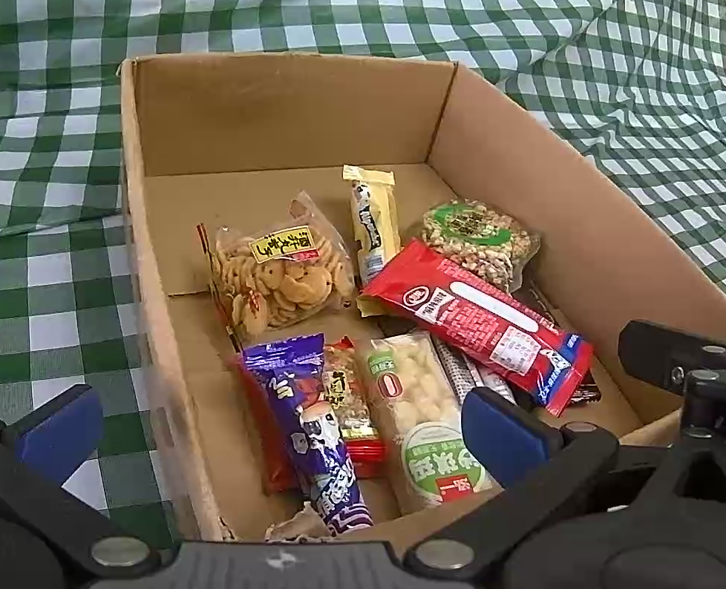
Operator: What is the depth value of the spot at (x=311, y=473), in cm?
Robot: approximately 22.5cm
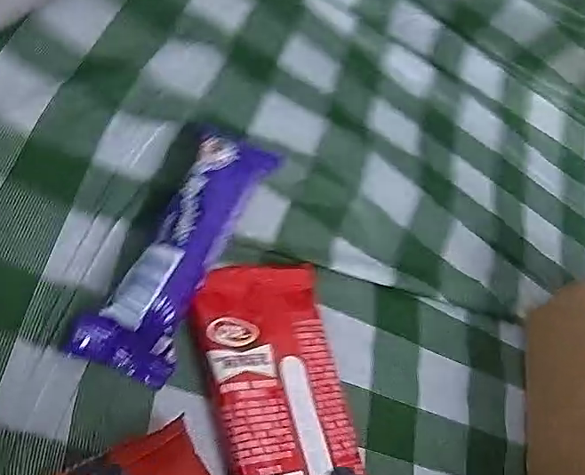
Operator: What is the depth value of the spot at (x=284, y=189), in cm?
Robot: approximately 30.6cm
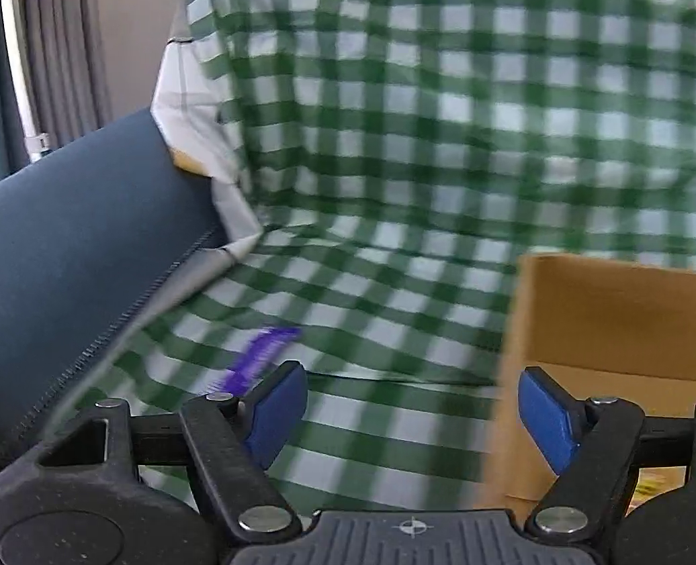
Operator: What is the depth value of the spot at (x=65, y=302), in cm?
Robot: approximately 37.4cm
